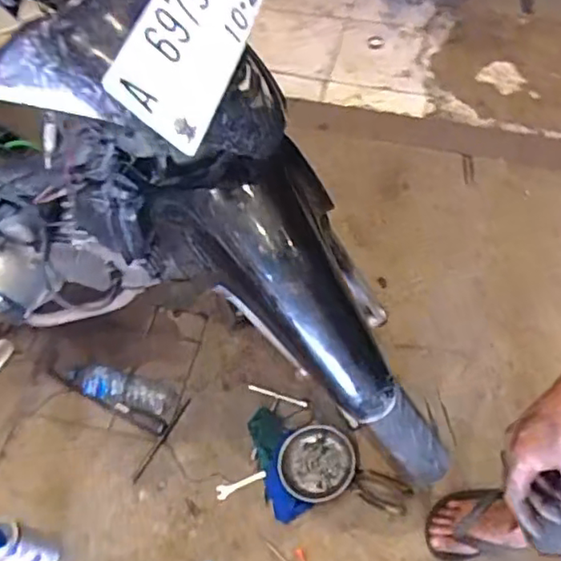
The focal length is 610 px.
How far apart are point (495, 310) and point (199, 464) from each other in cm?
73.4

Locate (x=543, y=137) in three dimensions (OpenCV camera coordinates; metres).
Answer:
(0.732, -0.398, 1.661)

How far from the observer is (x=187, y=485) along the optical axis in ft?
4.043

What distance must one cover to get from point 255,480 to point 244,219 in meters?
0.657

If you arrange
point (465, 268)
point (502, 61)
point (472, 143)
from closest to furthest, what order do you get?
point (465, 268) < point (472, 143) < point (502, 61)

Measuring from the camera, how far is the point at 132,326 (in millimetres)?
1472

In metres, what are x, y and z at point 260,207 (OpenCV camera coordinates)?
(-0.023, -0.087, 0.739)

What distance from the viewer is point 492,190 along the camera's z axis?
60.98 inches

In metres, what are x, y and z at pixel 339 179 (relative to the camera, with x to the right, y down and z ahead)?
(0.154, -0.262, 1.588)

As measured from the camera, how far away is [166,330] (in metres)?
1.445

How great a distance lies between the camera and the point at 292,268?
72.4 centimetres

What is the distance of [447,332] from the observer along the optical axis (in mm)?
1360

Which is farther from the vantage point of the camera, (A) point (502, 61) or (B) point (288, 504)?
(A) point (502, 61)

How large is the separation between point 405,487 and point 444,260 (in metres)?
0.551

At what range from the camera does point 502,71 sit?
5.900ft

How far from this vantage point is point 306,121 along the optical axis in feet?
5.644

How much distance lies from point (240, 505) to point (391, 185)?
33.66 inches

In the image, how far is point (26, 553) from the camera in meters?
1.070

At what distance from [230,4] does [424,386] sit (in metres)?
0.896

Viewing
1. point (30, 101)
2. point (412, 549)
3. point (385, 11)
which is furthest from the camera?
point (385, 11)

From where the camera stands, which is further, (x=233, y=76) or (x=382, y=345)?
(x=382, y=345)

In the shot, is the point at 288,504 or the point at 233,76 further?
the point at 288,504

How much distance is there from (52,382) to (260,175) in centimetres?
93.3
